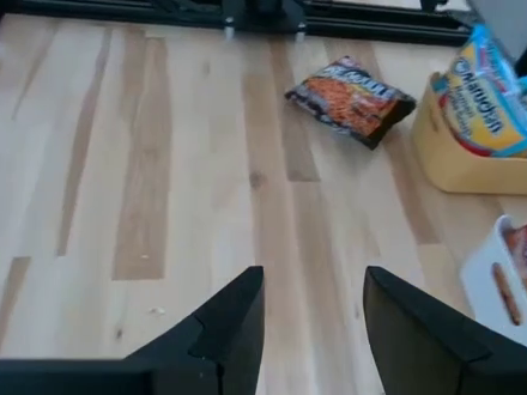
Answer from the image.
The along-axis distance from the fingertips to the yellow-and-blue noodle packet at 496,129 works out to 0.295 metres.
The horizontal and vertical correction to target the yellow-and-blue noodle packet at 496,129 is 0.206 metres to the right and 0.003 metres up.
Laterally, the red-orange Maruchan packet at 350,101 lies away from the gripper tips by 0.076 metres to the right.
In the gripper's own frame, the red-orange Maruchan packet at 350,101's up/down displacement from the approach line is 0.023 metres up.
The forward offset of the red-orange Maruchan packet at 350,101 from the gripper's fingertips along the gripper's pointing direction is 0.396 metres.
